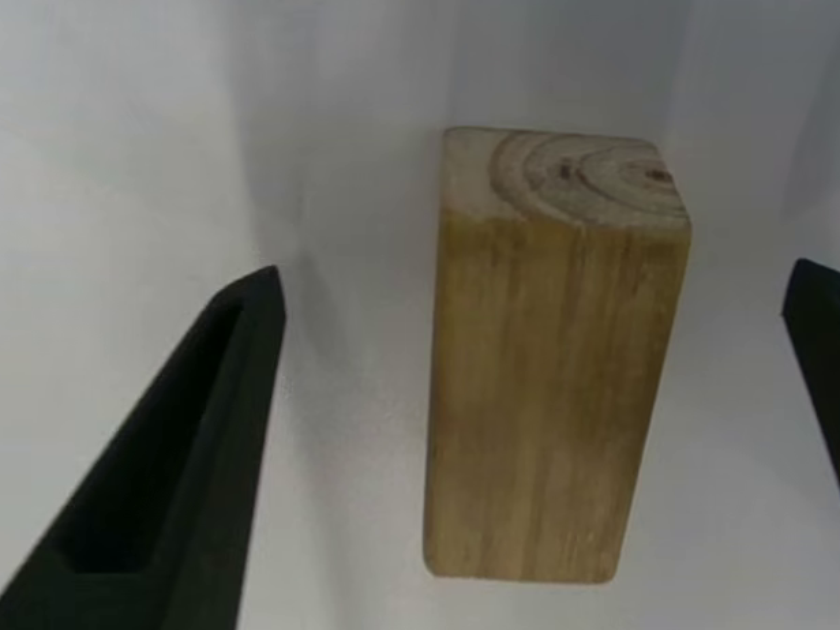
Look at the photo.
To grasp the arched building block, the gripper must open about twenty-seven millimetres.
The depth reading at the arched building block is one hundred four millimetres.
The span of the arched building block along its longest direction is sixty-two millimetres.
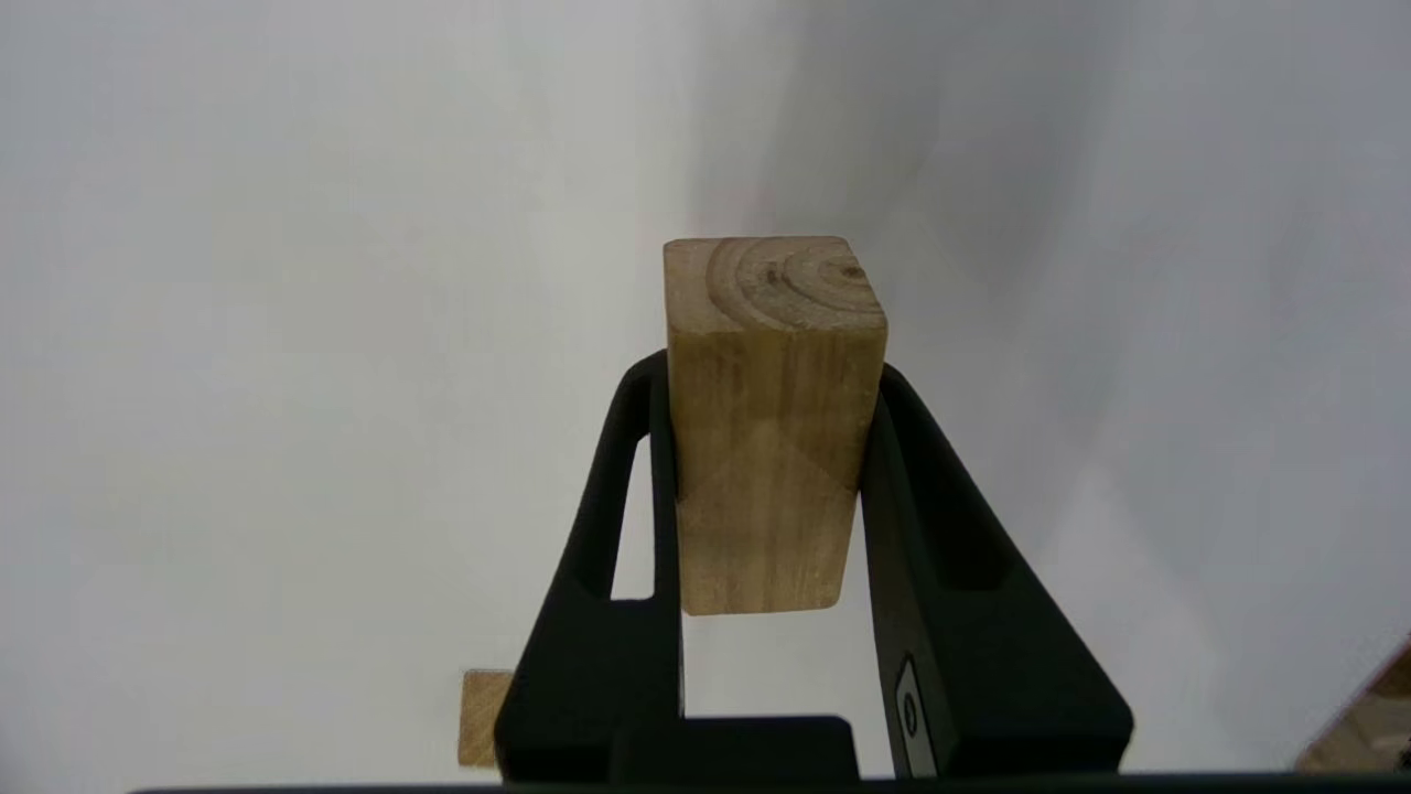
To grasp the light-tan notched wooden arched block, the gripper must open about twenty-nine millimetres.
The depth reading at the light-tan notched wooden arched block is one hundred three millimetres.
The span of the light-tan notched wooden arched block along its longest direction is sixty-five millimetres.
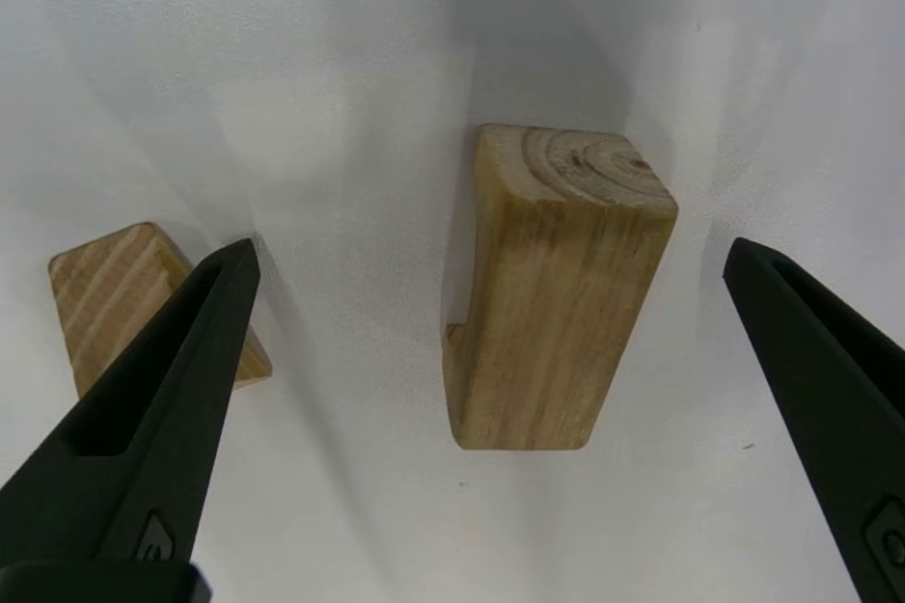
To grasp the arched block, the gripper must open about thirty millimetres.
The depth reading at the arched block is one hundred seven millimetres.
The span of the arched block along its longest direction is sixty-six millimetres.
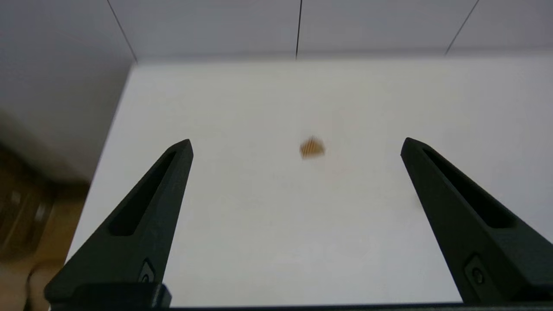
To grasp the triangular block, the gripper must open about fifty-one millimetres.
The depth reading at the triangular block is five hundred forty-six millimetres.
